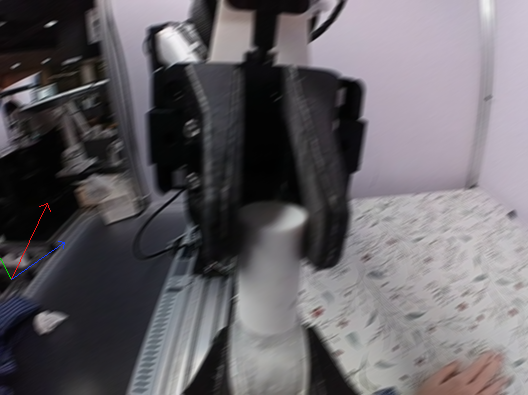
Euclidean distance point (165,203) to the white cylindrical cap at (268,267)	74.0 cm
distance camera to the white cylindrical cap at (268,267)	6.0 cm
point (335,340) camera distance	35.9 cm
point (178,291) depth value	47.5 cm
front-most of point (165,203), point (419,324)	point (419,324)
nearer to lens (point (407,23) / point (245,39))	point (245,39)
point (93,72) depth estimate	259.7 cm
